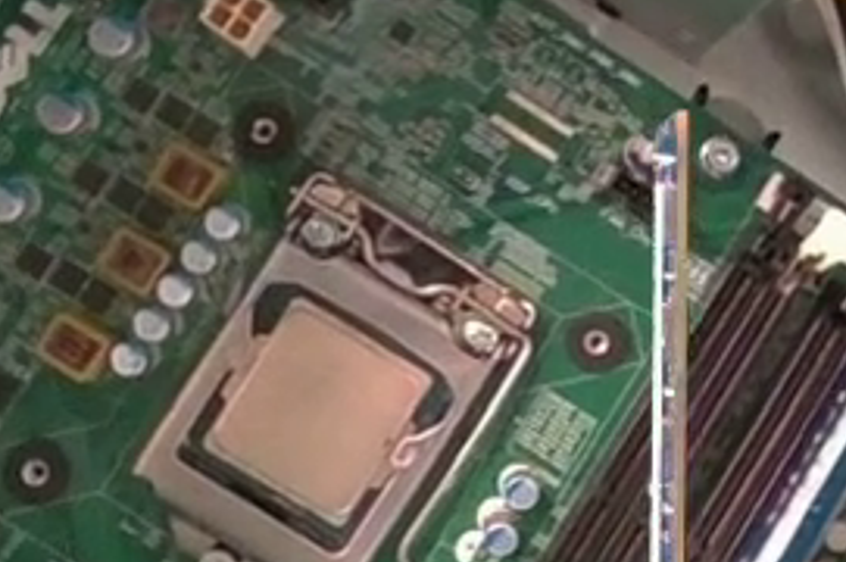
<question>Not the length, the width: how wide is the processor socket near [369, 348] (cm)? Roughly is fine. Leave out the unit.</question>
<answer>5</answer>
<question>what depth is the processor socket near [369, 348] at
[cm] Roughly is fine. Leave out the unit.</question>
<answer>23</answer>
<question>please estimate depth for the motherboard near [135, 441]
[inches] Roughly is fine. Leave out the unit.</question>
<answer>9</answer>
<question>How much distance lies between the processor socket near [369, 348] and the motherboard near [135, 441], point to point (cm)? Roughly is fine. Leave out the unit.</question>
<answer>5</answer>
